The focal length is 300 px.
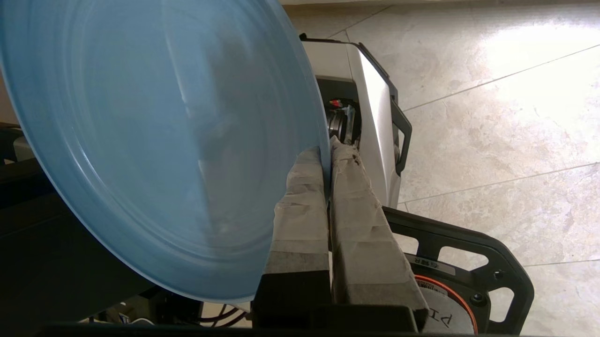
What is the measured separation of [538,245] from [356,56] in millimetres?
893

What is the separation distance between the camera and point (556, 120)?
87.5 centimetres

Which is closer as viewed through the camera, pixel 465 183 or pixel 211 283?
pixel 211 283

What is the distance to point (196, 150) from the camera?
0.195m

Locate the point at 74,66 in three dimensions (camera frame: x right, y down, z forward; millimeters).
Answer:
(-131, -60, 171)

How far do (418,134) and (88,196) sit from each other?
3.326ft

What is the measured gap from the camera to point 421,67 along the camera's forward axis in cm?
96.3

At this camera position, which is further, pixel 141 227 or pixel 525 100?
pixel 525 100

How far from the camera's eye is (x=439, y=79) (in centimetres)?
95.5

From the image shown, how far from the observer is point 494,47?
0.869 m

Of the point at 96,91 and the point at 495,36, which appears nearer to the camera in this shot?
the point at 96,91

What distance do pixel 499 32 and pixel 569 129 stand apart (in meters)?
0.348

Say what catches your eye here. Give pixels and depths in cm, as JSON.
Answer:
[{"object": "round orange-ringed label", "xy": [446, 307], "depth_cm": 22.1}, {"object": "small unreadable white sticker", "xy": [431, 264], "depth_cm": 23.8}]

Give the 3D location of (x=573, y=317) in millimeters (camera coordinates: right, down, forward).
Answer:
(959, 523, 1058)

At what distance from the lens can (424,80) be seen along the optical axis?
3.198ft

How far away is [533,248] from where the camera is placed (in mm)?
1026

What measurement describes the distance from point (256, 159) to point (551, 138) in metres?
1.057

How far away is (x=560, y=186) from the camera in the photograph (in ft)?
3.046
